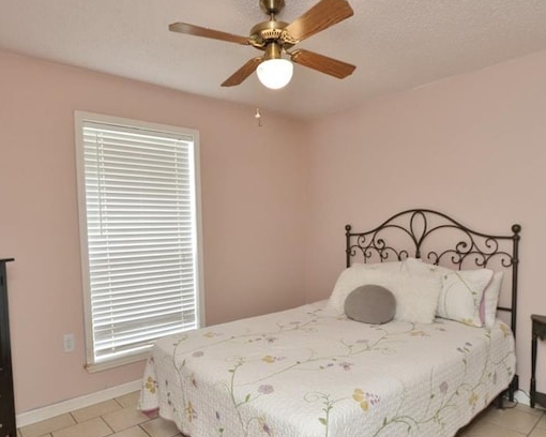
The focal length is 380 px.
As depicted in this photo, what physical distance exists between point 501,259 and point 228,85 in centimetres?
230

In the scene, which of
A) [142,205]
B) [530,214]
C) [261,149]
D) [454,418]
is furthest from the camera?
[261,149]

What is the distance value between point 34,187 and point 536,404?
150 inches

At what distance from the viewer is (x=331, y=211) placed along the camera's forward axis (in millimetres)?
4038

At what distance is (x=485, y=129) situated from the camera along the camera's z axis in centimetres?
281

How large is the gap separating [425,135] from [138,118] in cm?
237

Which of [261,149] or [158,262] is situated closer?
[158,262]

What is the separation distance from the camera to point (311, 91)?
3314 mm

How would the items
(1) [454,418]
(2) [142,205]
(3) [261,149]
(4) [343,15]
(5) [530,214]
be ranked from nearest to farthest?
(4) [343,15]
(1) [454,418]
(5) [530,214]
(2) [142,205]
(3) [261,149]

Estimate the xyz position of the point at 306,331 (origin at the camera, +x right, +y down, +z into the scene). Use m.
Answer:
(0.23, 0.75, 2.47)

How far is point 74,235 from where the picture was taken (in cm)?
284

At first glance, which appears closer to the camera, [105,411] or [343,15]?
[343,15]

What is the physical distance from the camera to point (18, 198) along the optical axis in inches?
103

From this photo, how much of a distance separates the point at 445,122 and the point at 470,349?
1.82 metres

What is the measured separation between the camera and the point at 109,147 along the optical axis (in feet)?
9.81

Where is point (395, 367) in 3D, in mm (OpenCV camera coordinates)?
(610, 743, 1813)

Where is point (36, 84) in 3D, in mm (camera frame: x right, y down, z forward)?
(-1595, -906, 2704)

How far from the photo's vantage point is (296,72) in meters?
2.92

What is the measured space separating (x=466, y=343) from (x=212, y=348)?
152 cm

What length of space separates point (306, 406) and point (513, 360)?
1.86 m

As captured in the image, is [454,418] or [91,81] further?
[91,81]

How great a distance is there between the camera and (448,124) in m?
3.04

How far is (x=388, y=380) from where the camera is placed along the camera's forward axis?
5.57 ft
